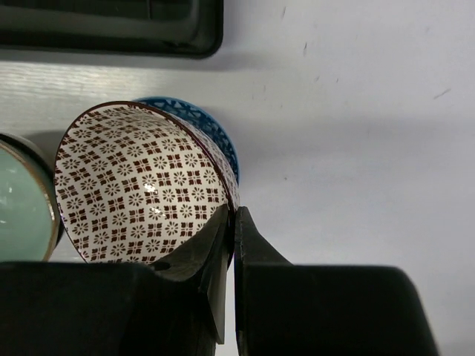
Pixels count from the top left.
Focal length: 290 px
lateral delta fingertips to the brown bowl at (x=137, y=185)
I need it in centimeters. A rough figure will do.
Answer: Roughly 6 centimeters left.
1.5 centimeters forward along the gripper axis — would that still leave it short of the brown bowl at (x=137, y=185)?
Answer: yes
